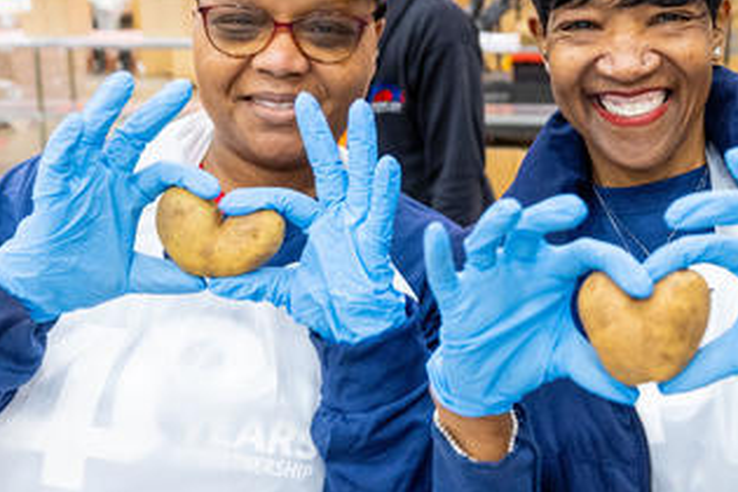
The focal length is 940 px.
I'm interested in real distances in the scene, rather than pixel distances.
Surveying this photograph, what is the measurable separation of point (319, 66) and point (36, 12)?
7.11 metres

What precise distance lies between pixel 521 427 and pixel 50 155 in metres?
0.52

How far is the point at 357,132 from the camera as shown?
0.96m

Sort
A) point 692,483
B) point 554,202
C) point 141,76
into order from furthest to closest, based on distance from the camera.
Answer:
point 141,76 > point 692,483 > point 554,202

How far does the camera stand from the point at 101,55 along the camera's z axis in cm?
1002

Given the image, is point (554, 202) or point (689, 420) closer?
point (554, 202)

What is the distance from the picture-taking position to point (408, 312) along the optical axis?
99 centimetres

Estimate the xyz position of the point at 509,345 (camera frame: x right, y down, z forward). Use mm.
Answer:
(122, 85, 810)

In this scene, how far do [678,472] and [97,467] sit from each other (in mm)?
586

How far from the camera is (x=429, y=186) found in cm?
252

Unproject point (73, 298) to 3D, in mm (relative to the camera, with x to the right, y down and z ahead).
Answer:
(-271, 46, 970)

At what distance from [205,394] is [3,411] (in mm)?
208

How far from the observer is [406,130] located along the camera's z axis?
250 cm

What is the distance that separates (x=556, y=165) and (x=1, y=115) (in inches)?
255

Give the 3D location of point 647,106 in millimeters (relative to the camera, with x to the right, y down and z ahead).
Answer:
(280, -140, 907)

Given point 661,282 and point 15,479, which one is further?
point 15,479

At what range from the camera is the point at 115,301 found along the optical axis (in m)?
1.10

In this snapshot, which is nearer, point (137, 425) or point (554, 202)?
point (554, 202)

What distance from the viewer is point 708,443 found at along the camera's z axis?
3.03 feet

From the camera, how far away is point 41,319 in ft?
3.23

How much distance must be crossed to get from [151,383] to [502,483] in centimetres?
40

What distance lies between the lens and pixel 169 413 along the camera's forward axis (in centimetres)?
104

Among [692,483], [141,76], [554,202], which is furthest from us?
[141,76]
